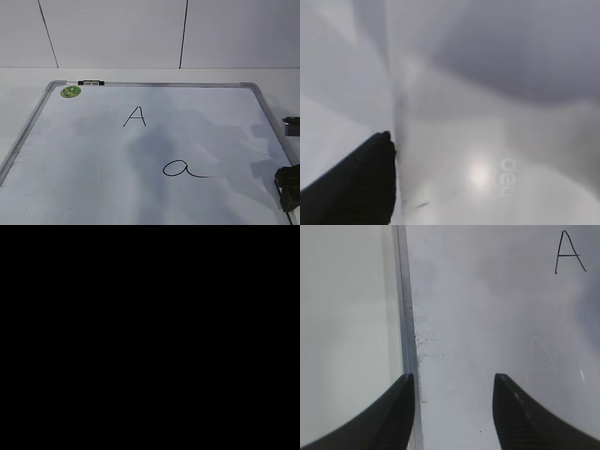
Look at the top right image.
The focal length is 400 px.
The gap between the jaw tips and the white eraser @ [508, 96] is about 28 mm.
